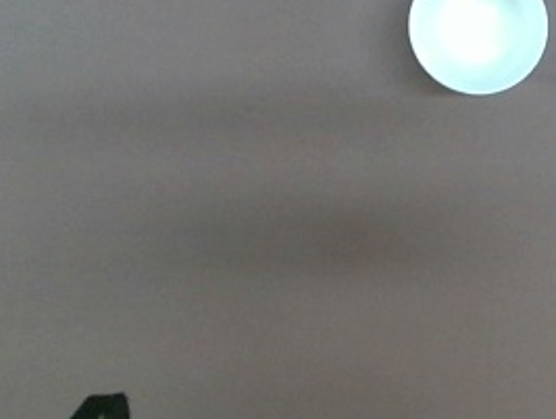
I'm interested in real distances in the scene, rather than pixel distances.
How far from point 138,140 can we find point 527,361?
30.8 cm

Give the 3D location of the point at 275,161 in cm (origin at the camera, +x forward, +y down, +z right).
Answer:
(55.8, -3.3, 0.0)

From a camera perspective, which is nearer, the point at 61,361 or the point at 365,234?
the point at 365,234

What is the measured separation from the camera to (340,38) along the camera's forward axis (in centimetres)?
52.7

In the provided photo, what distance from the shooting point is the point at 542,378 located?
542mm

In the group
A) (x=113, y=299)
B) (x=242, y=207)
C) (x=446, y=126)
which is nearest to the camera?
(x=446, y=126)

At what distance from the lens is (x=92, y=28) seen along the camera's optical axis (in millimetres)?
572

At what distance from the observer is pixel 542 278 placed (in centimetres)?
52.6

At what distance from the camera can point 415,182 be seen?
1.756 ft

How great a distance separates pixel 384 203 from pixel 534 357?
146 millimetres

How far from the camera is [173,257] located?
59.5 centimetres

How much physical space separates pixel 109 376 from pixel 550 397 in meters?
0.316

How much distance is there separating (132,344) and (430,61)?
0.310 m

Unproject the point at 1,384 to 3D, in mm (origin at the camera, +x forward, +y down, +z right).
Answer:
(657, 126, -200)

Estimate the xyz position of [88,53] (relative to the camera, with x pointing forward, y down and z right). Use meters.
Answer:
(0.577, -0.109, -0.129)

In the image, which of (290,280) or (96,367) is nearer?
(290,280)

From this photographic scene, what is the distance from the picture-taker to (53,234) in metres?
0.617

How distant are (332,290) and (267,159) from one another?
10.1cm

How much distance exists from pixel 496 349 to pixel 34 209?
341 millimetres

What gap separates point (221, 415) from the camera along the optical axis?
0.614 metres

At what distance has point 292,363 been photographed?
0.590 m

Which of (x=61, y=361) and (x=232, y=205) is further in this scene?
(x=61, y=361)

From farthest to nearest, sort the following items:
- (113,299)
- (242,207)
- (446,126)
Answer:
(113,299) → (242,207) → (446,126)
